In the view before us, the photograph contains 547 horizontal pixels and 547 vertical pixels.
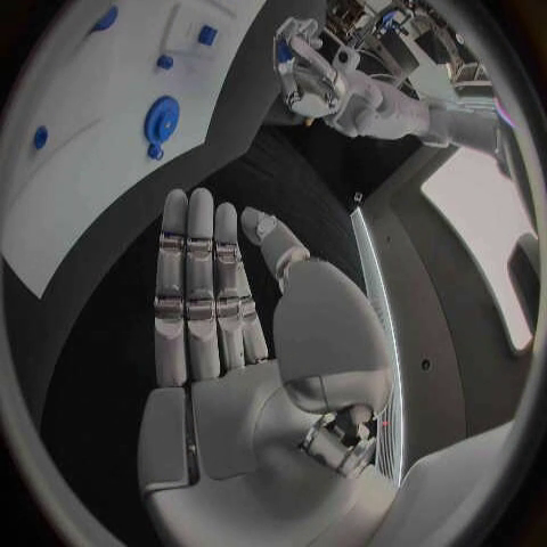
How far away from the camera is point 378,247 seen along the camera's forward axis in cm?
198.0

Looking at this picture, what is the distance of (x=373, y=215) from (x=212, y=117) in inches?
112.09

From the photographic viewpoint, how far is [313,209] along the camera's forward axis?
1.768m

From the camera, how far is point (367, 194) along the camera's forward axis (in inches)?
95.94

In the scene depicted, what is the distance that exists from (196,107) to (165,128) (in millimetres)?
95

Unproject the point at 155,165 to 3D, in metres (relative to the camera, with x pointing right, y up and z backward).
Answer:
(-0.201, 0.151, -0.205)

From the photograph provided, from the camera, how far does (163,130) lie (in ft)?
0.505

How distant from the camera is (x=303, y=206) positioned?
1.615 meters

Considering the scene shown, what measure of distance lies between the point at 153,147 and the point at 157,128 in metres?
0.030

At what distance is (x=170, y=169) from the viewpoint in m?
0.254

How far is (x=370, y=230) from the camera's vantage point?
2.242 m

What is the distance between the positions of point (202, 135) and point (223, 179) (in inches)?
32.45

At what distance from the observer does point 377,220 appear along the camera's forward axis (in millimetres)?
2148

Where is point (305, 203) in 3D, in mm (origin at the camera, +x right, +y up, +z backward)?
(430, 632, -1689)

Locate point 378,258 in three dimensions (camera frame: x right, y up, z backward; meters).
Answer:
(1.611, 0.159, -1.919)

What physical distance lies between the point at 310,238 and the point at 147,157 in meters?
1.403

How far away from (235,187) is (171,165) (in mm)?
890

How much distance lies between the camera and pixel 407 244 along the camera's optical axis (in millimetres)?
1383
